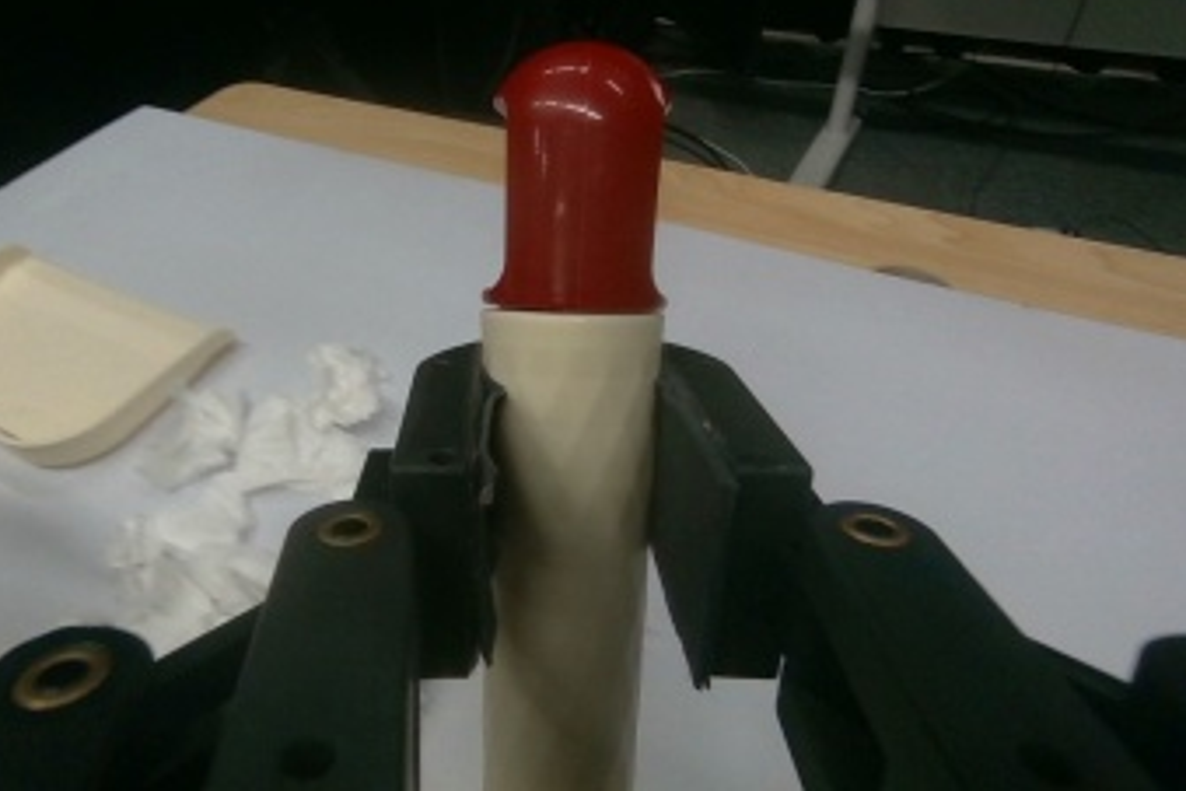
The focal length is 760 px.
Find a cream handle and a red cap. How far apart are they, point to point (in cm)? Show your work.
Cream handle: pixel (575, 565), depth ≈ 9.1 cm
Red cap: pixel (582, 180), depth ≈ 8.5 cm
Gap in the image plane ≈ 4.5 cm
Depth gap = 9.1 - 8.5 = 0.6 cm
Total distance = √(gap in the image plane² + depth gap²) = √(4.5² + 0.6²) = 4.5 cm
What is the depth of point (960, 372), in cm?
32.3
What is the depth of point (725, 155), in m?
1.661
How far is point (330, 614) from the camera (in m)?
0.060
